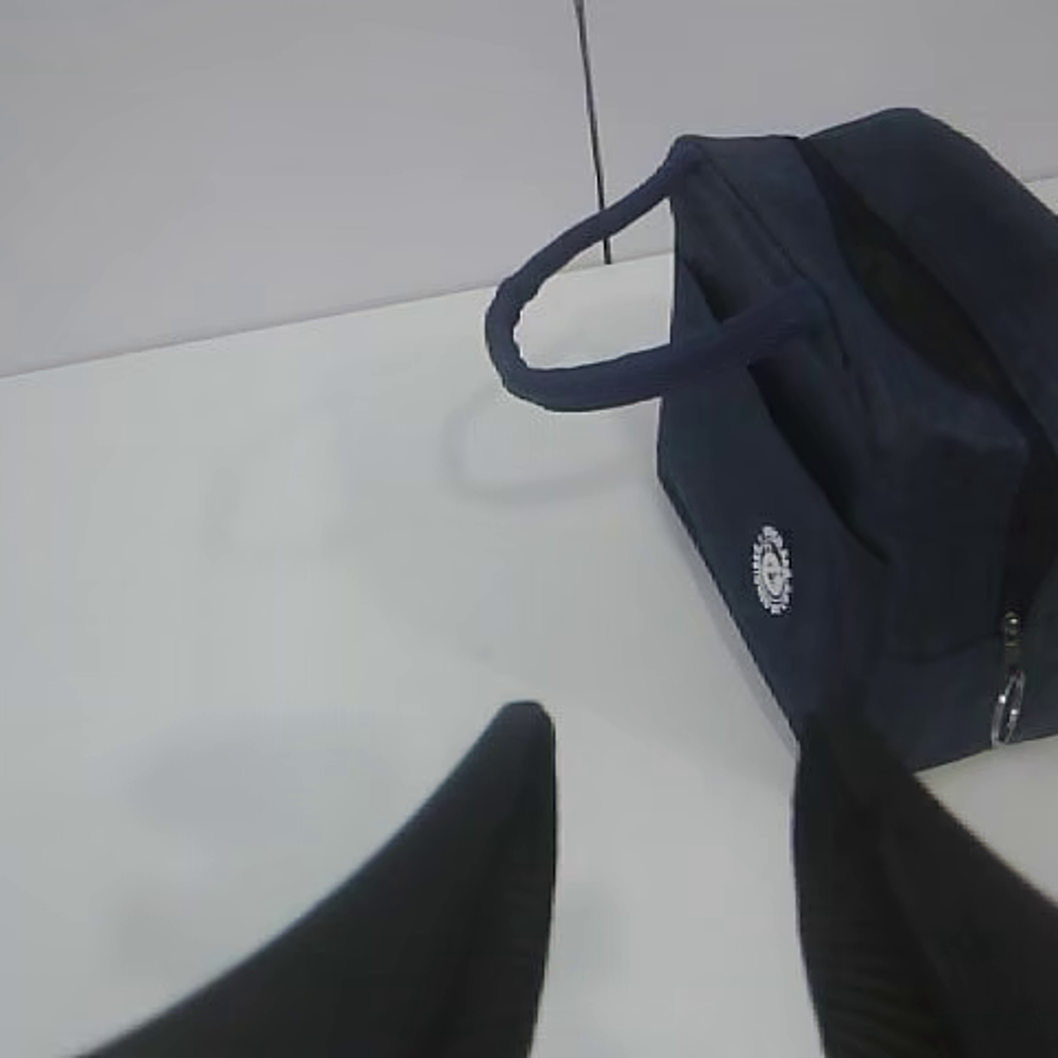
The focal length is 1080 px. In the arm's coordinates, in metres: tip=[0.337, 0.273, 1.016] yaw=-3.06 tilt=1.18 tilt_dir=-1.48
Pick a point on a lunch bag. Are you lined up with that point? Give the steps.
Lunch bag: at (918, 441)
Where the gripper would land if it went straight down: below the picture
Error right in the picture ≈ 0.074 m
Error up in the picture ≈ 0.189 m
Picture right, in the arm's axes = (cos(yaw), sin(yaw)) = (cos(-3.06), sin(-3.06)) = (-0.997, -0.082)
Picture up, in the arm's axes = (-sin(yaw), cos(yaw)) = (0.082, -0.997)
Move = error right * picture right + error up * picture up = 0.074 * (-0.997, -0.082) + 0.189 * (0.082, -0.997) = (-0.058, -0.195) m
Goal = tip + move = (0.337, 0.273) + (-0.058, -0.195) = (0.279, 0.078) m
Distance to move = sqrt((-0.058)^2 + (-0.195)^2) = 0.203 m
Lined up (within 0.02 m)? 0.203 >= 0.02, so no
